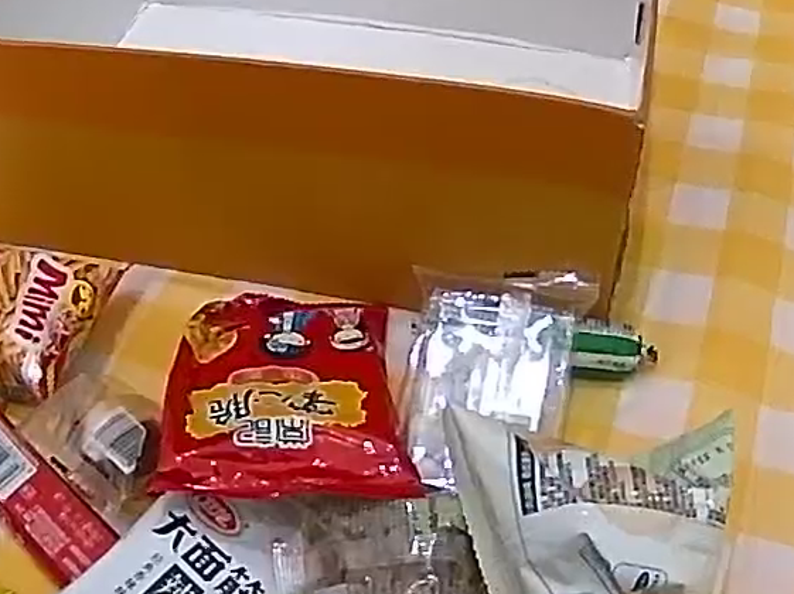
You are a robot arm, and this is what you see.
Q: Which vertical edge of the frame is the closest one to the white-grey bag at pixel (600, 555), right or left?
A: right
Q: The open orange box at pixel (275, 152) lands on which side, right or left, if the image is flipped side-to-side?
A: right
